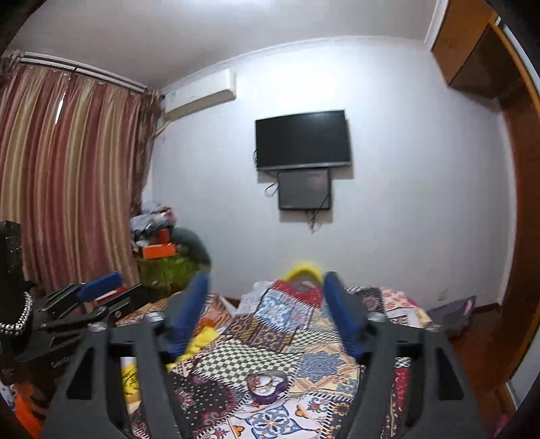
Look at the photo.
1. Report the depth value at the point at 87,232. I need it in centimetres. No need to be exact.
Somewhere near 133 centimetres.
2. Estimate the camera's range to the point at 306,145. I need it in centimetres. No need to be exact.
Maybe 143 centimetres.
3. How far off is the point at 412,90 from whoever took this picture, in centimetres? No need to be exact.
About 110 centimetres from the camera.
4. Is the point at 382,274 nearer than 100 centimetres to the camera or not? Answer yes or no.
No.
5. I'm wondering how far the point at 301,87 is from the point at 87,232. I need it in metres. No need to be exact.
Looks like 2.21 metres.
